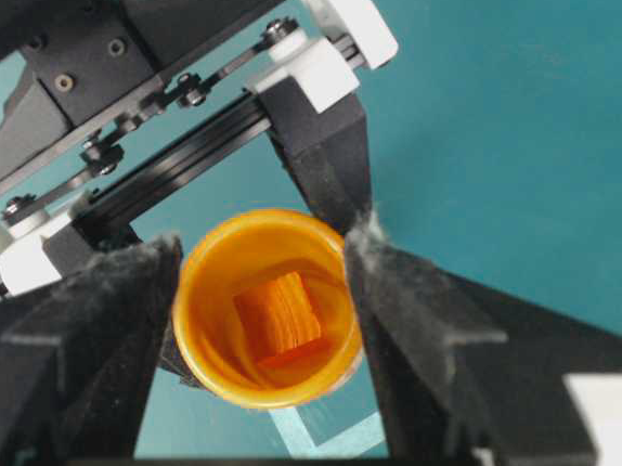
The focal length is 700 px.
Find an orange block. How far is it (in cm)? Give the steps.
Location: (277, 319)
Opposite edges: (264, 283), (294, 359)
Apparent span = √((294 - 264)² + (359 - 283)²) = 82 px
Physical span ≈ 2.1 cm
Distance from the camera = focal length × physical span / apparent span = 700 × 2.1 / 82 = 17.9 cm
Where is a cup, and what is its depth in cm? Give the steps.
Location: (201, 284)
Opposite edges: (244, 213), (281, 407)
Apparent span = √((281 - 244)² + (407 - 213)²) = 197 px
Physical span ≈ 4.8 cm
Distance from the camera = focal length × physical span / apparent span = 700 × 4.8 / 197 = 17.1 cm
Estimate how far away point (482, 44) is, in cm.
34.4
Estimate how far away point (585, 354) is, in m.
0.086
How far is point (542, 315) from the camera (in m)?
0.101
